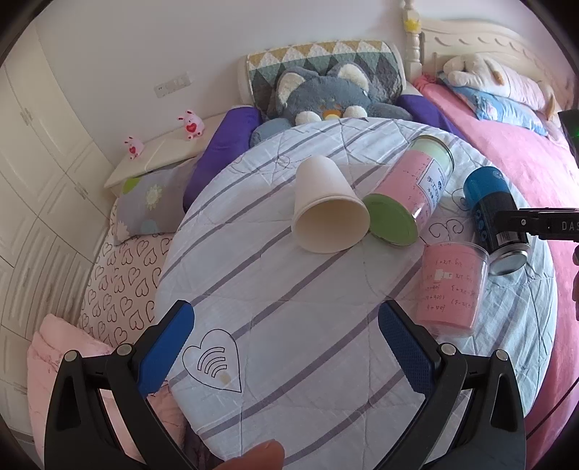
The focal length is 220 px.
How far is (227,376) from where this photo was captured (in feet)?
0.58

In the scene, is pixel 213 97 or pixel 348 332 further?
pixel 213 97

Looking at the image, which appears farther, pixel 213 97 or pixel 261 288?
pixel 213 97

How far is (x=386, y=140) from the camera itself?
1.031 feet

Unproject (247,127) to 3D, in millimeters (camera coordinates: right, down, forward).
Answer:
(-143, -431, 787)

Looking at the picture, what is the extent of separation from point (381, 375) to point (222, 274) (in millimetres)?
194

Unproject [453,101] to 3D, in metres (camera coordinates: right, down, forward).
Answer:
(0.749, -0.607, 0.633)

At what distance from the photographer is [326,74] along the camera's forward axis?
71.1cm

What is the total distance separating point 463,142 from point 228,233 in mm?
430

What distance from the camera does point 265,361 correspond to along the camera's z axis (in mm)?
180

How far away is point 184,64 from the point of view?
2.821 ft

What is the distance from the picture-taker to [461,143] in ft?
0.92

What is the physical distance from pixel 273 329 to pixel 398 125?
0.39 m

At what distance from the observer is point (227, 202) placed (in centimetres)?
30.5

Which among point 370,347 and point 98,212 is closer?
point 370,347

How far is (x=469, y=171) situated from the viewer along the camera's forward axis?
0.797ft

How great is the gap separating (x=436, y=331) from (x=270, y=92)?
1009 mm
